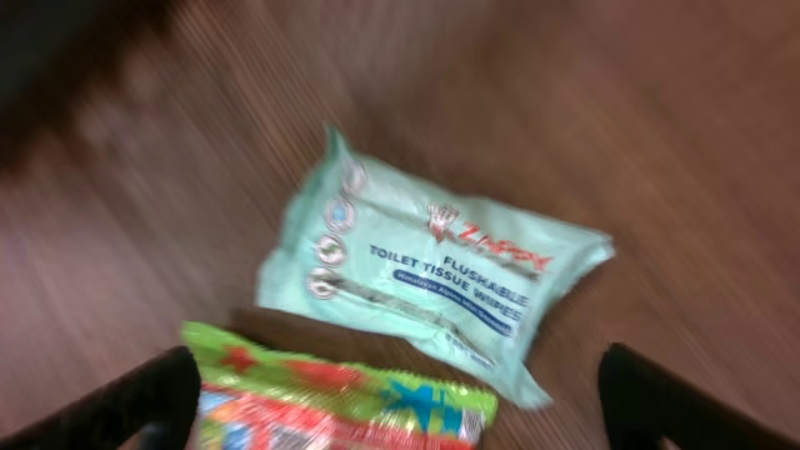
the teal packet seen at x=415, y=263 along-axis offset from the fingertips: 7 centimetres
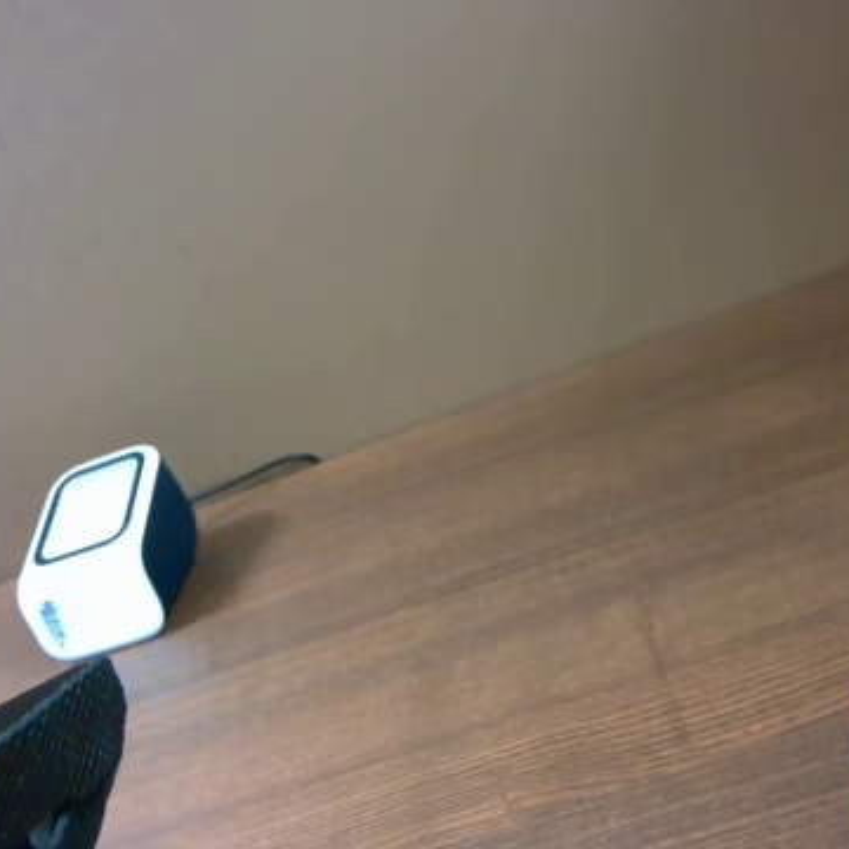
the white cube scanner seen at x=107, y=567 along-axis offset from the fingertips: 31 centimetres
